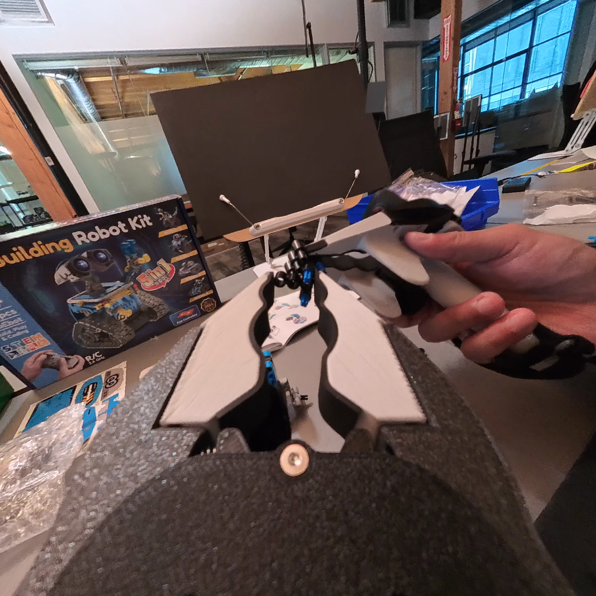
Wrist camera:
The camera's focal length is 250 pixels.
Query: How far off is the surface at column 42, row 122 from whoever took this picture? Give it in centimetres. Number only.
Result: 265.2
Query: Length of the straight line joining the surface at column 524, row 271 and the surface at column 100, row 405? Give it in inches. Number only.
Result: 18.9
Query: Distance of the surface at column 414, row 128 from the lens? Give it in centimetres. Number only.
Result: 145.5
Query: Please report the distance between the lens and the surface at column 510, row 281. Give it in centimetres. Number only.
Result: 17.0
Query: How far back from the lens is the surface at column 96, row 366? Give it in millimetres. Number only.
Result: 430
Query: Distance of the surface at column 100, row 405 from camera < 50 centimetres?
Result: Yes
